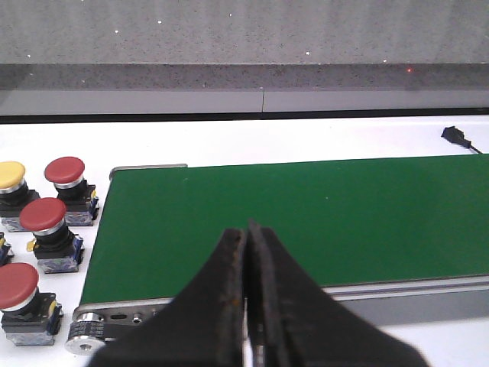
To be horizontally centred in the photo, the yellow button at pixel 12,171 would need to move right.
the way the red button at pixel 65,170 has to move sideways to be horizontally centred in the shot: right.
